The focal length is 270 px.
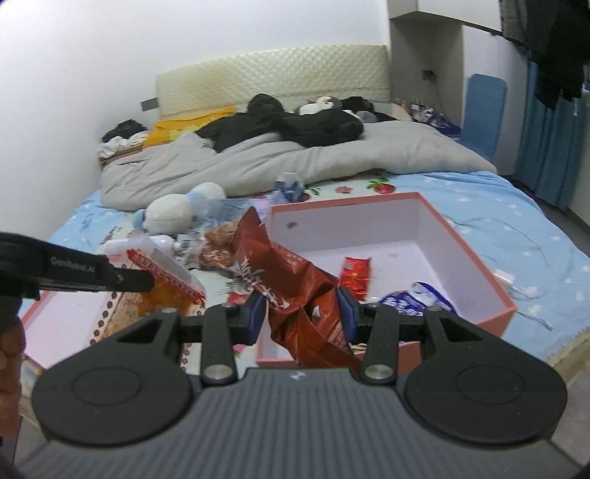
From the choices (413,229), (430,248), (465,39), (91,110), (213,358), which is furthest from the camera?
(91,110)

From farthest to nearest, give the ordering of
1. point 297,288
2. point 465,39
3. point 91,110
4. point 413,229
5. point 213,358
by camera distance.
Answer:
point 91,110 > point 465,39 > point 413,229 > point 297,288 > point 213,358

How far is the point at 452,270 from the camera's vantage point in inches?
16.23

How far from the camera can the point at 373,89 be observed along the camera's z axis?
1.86 metres

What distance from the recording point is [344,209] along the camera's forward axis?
54.4 centimetres

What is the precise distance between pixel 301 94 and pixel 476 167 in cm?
146.4

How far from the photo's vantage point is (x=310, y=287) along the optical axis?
137 millimetres

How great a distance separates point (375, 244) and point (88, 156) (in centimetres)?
205.1

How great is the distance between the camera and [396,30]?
1618 mm

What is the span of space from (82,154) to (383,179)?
1968 millimetres

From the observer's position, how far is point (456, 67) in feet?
4.86

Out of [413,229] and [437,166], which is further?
[437,166]

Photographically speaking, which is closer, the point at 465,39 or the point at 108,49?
the point at 465,39

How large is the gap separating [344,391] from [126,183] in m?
1.18

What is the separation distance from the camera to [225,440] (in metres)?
0.04

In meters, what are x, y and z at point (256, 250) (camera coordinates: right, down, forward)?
(-0.022, 0.010, 0.134)

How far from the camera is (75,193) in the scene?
1.41 metres

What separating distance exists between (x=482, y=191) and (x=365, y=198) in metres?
0.50

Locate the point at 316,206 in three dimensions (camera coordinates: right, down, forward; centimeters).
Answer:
(3.3, -4.4, 53.8)

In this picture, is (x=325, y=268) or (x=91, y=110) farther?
(x=91, y=110)

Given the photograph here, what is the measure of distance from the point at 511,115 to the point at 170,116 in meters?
2.76

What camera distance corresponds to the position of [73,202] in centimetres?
138.6

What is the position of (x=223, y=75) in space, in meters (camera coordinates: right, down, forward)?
(-0.576, -1.152, 1.769)
